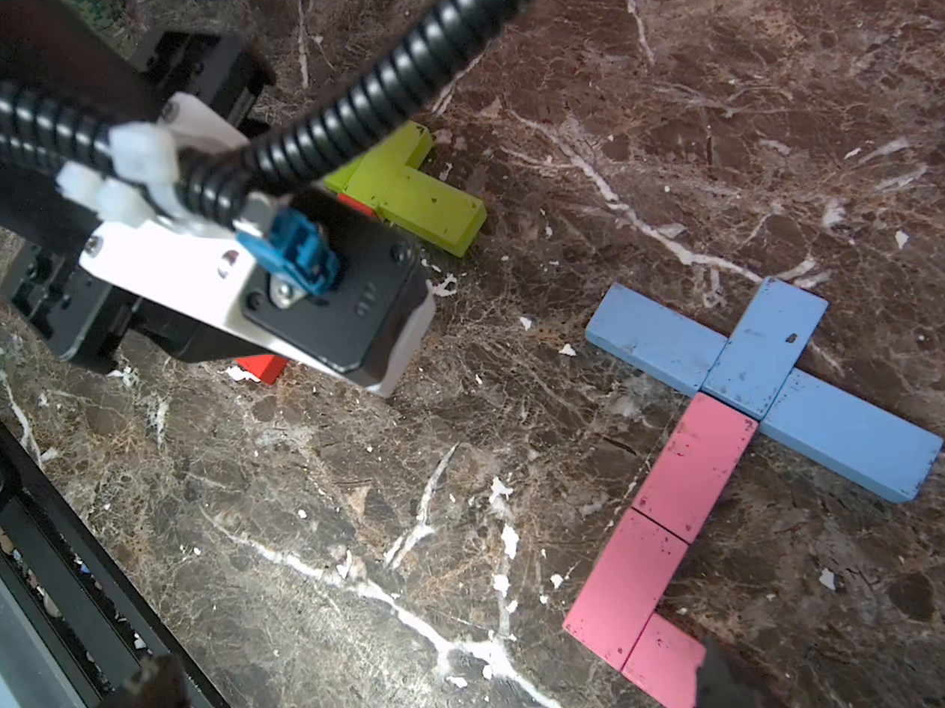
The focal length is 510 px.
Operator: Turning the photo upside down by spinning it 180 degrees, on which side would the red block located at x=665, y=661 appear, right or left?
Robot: left
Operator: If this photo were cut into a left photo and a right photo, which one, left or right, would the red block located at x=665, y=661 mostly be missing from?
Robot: left
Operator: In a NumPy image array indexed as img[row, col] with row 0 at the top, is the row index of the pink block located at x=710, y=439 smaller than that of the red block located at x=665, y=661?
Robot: yes
